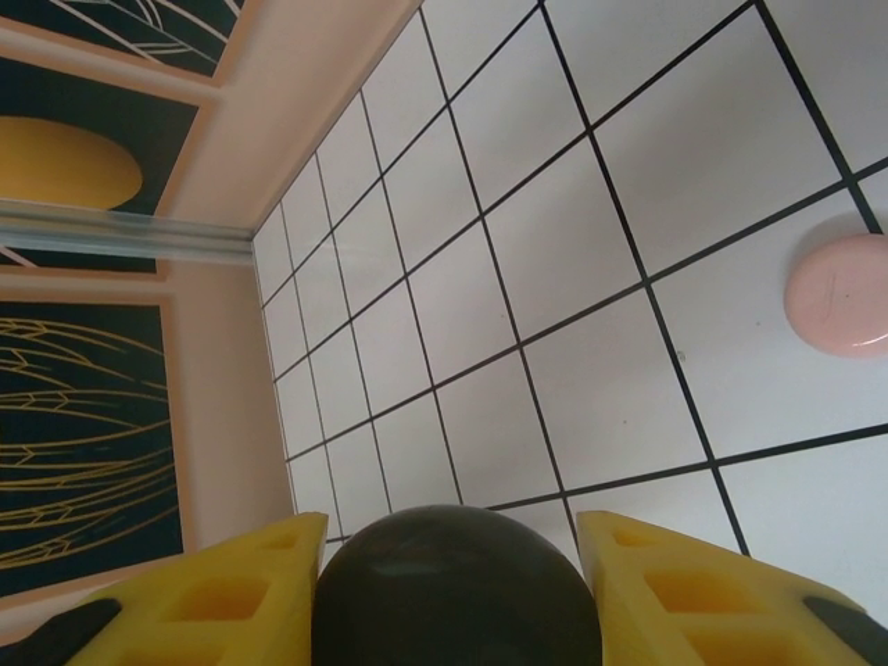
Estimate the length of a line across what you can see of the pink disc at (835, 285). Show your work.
Actual span ≈ 4.6 cm
Endpoints: (835, 239), (835, 354)
Apparent span = 354 − 239 = 115 px
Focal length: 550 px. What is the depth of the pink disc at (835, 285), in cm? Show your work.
Distance = focal length × actual span ÷ apparent span = 550 × 4.6 ÷ 115 = 22.0 cm
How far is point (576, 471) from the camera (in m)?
0.336
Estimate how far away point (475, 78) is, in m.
0.402
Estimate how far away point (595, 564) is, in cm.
8.5
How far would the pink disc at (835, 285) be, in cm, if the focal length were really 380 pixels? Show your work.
Distance = focal length × actual span ÷ apparent span = 380 × 4.6 ÷ 115 = 15.2 cm
